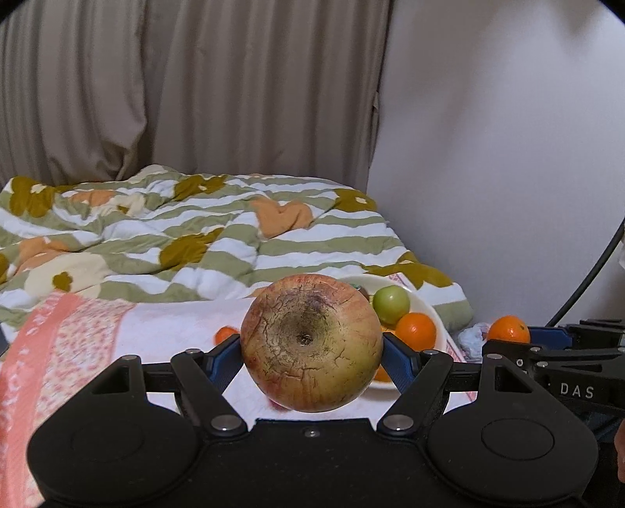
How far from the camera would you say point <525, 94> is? 0.527 meters.
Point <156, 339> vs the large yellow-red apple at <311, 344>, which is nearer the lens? The large yellow-red apple at <311, 344> is in front.
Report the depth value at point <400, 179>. About 1.176 meters.
